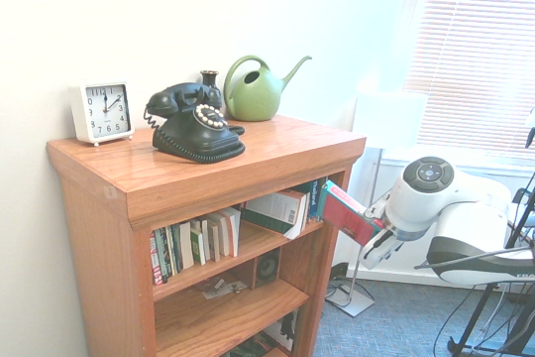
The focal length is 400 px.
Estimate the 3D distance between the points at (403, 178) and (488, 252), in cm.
16.1
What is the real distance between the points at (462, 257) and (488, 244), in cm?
4.4
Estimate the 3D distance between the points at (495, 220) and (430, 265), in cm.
11.2
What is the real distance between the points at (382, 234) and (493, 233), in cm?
19.9
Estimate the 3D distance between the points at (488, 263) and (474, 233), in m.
0.050
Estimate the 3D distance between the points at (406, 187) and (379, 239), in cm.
15.0
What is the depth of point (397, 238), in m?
0.754
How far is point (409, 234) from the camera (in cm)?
72.4
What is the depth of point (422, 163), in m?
0.627
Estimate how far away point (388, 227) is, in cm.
74.8
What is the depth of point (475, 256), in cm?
57.9
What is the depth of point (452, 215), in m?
0.626
